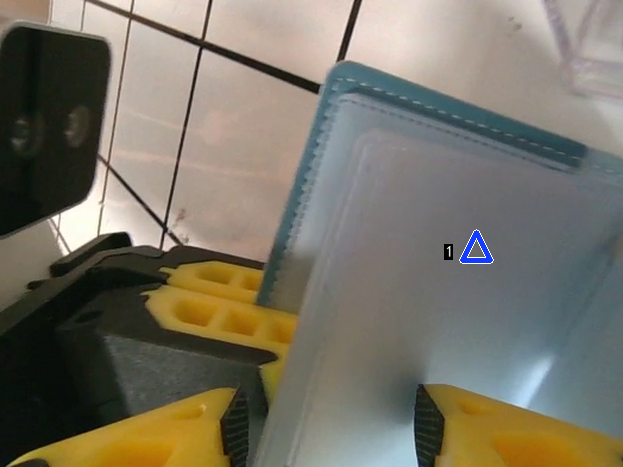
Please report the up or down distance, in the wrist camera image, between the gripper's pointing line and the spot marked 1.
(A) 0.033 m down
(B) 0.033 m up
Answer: B
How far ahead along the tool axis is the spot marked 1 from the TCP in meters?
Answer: 0.008 m.
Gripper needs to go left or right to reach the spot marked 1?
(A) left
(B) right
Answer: B
